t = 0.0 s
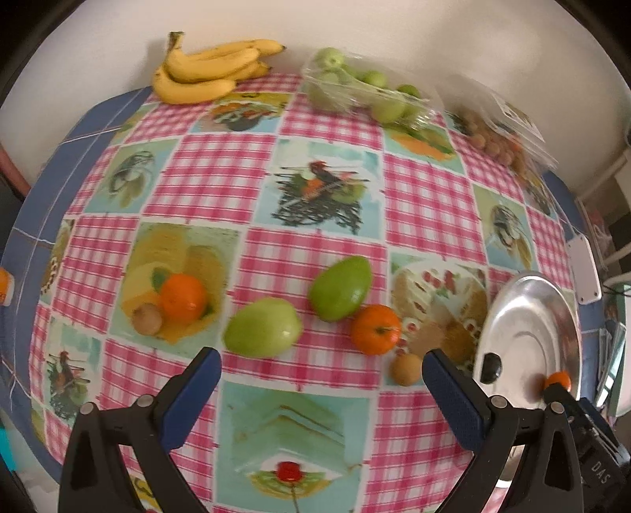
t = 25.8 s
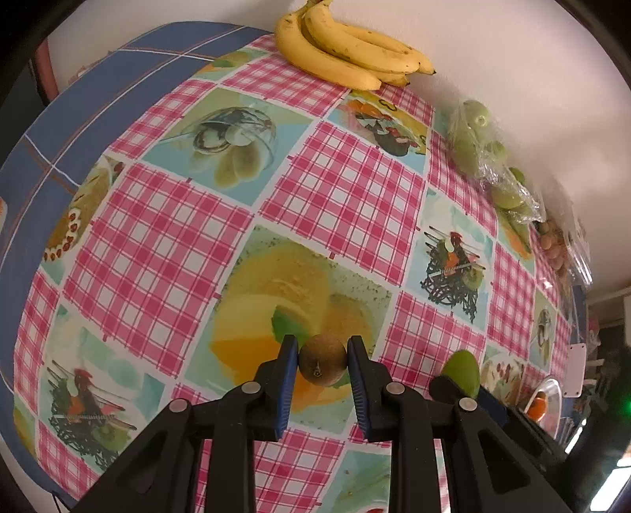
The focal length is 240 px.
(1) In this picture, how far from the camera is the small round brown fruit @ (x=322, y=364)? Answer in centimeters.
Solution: 10.9 cm
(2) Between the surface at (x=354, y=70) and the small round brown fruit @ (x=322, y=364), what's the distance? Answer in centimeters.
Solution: 30.3 cm
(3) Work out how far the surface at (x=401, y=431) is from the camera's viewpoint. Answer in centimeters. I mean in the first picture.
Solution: 14.7 cm
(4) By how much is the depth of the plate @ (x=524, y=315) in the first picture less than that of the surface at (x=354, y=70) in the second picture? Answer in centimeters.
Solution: 3.3 cm
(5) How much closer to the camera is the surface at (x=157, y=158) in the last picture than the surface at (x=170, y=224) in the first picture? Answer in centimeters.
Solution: 4.3 cm
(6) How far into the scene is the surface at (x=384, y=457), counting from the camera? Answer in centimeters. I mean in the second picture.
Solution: 13.5 cm
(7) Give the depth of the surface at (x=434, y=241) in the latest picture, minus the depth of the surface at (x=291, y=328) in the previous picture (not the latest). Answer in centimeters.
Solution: 6.0 cm
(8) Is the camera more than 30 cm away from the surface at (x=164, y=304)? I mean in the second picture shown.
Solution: No
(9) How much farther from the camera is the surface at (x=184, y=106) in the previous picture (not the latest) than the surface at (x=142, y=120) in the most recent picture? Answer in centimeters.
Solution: 12.5 cm
